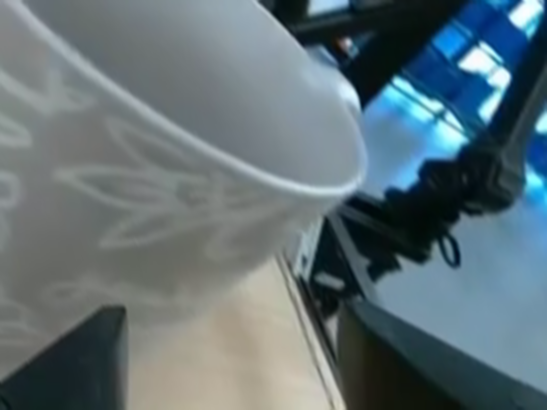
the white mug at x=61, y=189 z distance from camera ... 0.098 meters.
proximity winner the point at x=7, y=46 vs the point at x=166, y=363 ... The point at x=7, y=46.
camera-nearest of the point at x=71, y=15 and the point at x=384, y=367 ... The point at x=384, y=367.
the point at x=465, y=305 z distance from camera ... 3.158 meters.
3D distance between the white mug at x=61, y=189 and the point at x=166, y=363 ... 0.114 meters.
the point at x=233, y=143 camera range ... 0.168 meters.
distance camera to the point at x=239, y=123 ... 0.168 meters.
